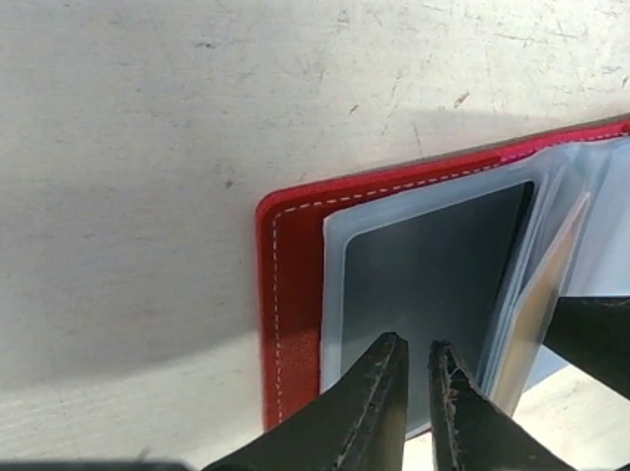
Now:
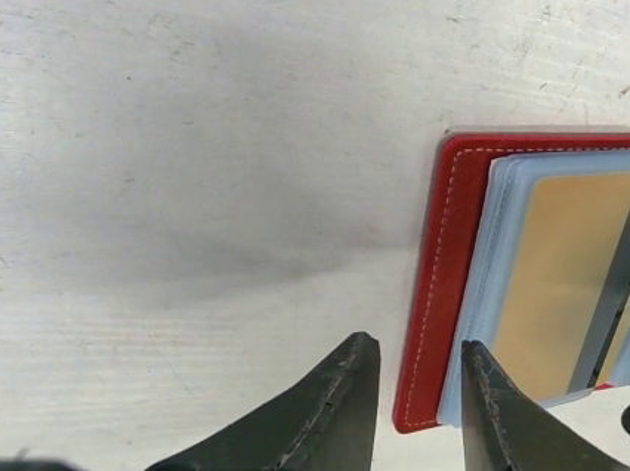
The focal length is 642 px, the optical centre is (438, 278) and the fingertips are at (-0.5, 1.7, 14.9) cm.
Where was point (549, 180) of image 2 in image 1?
[392, 221]
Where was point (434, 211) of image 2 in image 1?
[262, 288]
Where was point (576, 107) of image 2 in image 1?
[401, 126]
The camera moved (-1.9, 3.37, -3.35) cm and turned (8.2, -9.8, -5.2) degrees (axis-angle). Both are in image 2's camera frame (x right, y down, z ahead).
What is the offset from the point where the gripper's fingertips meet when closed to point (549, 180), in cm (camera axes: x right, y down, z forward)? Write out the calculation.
In image 1: (392, 221)
Lens distortion: small
Corrected for the turn = (392, 221) rotated by (-8.2, 9.8, 5.2) degrees = (503, 314)
Parallax in y = 314 − 180 = 134 px
Pixels from centre = 314 − 278 = 36 px
Depth = (focal length × move down − pixels from centre × move ahead) ÷ parallax = (642 × 3.37 − 36 × (-3.35)) ÷ 134 = (2163.54 − (-120.6)) ÷ 134 = 2284.14 ÷ 134 = 17.0 cm
Right of the camera = (x − centre x) × depth ÷ focal length = (549 − 438) × 17.0 ÷ 642 = 2.9 cm
Down from the camera = (y − centre y) × depth ÷ focal length = (180 − 278) × 17.0 ÷ 642 = -2.6 cm
Offset = (right, down, depth) − fingertips = (2.9, -2.6, 17.0) − (-0.5, 1.7, 14.9) = (3.4, -4.3, 2.1) cm
If I closed now, would that point be between the fingertips? no
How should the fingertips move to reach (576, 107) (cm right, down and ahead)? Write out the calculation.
In image 1: (401, 126)
Lens distortion: small
Corrected for the turn = (401, 126) rotated by (-8.2, 9.8, 5.2) degrees = (520, 222)
Parallax in y = 222 − 107 = 115 px
Pixels from centre = 222 − 278 = -56 px
Depth = (focal length × move down − pixels from centre × move ahead) ÷ parallax = (642 × 3.37 − (-56) × (-3.35)) ÷ 115 = (2163.54 − 187.6) ÷ 115 = 1975.94 ÷ 115 = 17.2 cm
Right of the camera = (x − centre x) × depth ÷ focal length = (576 − 438) × 17.2 ÷ 642 = 3.7 cm
Down from the camera = (y − centre y) × depth ÷ focal length = (107 − 278) × 17.2 ÷ 642 = -4.6 cm
Offset = (right, down, depth) − fingertips = (3.7, -4.6, 17.2) − (-0.5, 1.7, 14.9) = (4.2, -6.3, 2.3) cm
If I closed now, would that point be between the fingertips? no
